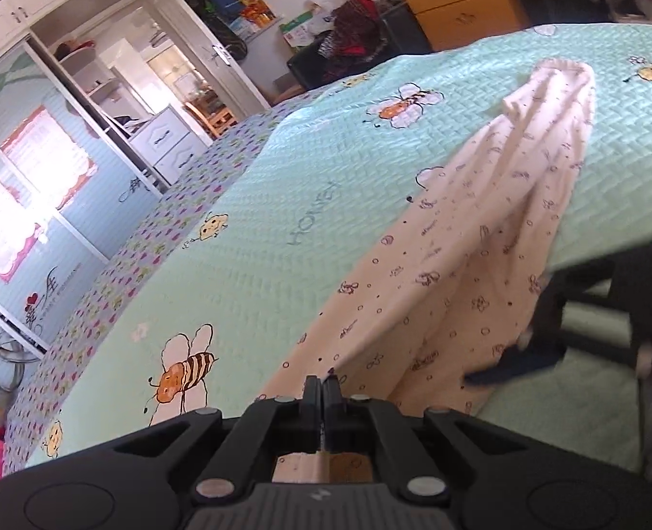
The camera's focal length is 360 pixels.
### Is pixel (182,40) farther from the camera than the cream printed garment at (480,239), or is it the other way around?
pixel (182,40)

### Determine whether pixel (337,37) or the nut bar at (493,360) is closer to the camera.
not in the image

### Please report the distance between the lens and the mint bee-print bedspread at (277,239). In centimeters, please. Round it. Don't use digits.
forty-nine centimetres

